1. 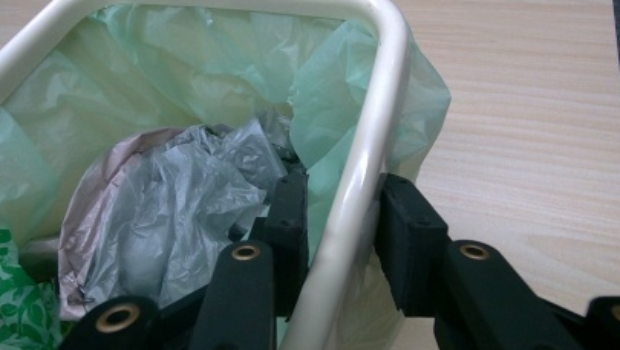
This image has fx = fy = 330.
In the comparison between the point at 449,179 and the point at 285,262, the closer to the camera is the point at 285,262.
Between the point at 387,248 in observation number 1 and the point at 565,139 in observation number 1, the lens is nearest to the point at 387,248 in observation number 1.
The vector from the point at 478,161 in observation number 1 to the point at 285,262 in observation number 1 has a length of 21 centimetres.
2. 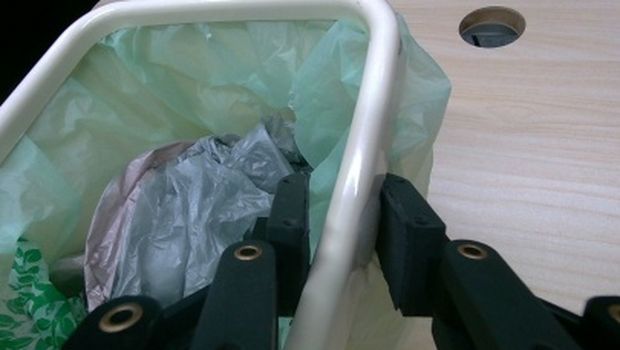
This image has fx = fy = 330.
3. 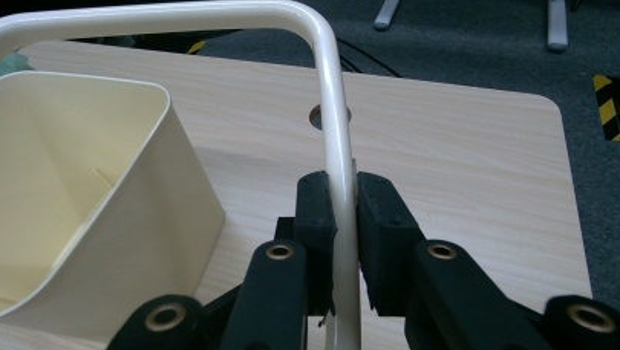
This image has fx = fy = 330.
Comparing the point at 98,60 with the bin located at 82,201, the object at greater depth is the point at 98,60.
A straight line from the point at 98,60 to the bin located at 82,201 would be 29 centimetres long.
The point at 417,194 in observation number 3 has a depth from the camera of 32 centimetres.
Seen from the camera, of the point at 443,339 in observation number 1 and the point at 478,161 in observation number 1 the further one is the point at 478,161 in observation number 1.
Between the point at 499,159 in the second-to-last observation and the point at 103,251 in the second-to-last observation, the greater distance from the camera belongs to the point at 499,159 in the second-to-last observation.
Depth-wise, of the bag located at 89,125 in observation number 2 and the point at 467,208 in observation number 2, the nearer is the bag located at 89,125 in observation number 2.
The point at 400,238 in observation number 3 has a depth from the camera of 7 centimetres.
